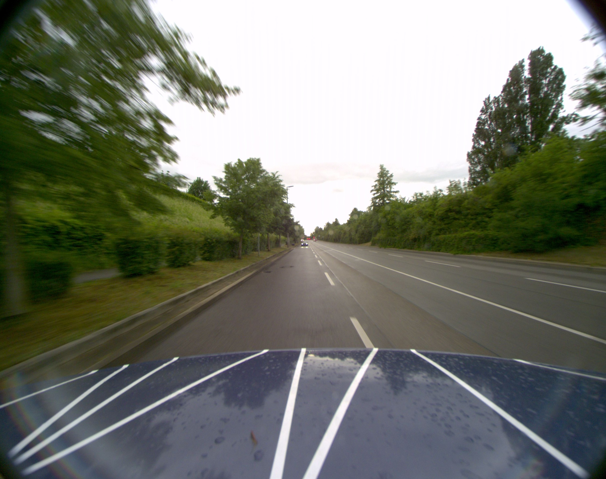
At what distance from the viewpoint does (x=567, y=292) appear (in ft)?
20.1

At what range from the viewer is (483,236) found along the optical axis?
562 inches

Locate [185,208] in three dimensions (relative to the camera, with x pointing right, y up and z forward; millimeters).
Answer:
(-14468, 4058, 25949)

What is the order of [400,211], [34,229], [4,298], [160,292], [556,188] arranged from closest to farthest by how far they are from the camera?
[4,298], [160,292], [34,229], [556,188], [400,211]

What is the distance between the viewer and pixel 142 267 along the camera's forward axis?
19.3 feet

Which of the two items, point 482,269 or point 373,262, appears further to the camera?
point 373,262

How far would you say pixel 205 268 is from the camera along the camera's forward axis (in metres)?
9.26

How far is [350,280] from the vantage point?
348 inches

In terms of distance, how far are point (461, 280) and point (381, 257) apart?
1033cm

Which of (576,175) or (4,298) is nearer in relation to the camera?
(4,298)

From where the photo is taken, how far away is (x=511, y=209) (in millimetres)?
13470

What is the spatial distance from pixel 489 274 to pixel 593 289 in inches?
110

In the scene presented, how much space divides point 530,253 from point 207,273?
1689cm

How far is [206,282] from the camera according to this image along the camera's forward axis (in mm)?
7050

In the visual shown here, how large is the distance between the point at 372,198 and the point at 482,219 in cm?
2716

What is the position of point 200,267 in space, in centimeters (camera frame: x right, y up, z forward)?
(-457, -112, 938)

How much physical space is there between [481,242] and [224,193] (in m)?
16.7

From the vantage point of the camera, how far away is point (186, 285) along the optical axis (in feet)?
21.4

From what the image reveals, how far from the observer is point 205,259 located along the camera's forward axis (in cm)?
1037

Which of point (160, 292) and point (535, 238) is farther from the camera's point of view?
point (535, 238)

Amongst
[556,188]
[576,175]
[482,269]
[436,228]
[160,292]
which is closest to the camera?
[160,292]

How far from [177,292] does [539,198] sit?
55.3 ft

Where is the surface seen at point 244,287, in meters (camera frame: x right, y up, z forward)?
(-2.22, -1.70, 7.98)
